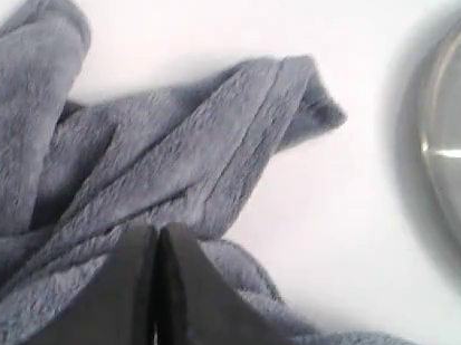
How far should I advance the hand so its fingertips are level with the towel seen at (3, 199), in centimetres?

16.2

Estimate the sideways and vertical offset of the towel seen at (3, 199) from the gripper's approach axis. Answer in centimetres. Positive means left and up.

[7.8, -5.9]

